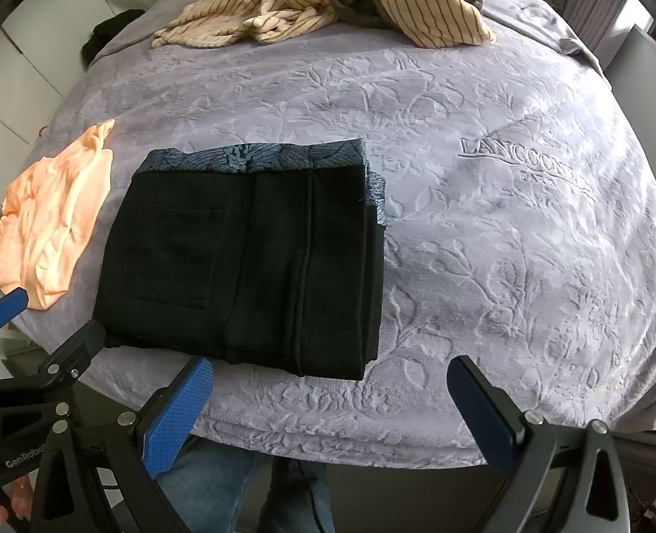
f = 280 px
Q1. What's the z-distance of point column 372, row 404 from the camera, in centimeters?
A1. 22 centimeters.

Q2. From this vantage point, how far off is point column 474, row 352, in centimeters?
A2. 22 centimeters.

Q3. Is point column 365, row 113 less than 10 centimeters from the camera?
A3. No.

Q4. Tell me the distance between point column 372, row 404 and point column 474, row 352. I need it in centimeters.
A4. 10 centimeters.

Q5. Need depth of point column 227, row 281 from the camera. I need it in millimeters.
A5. 213 millimeters.

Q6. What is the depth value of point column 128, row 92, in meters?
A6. 0.39 meters.

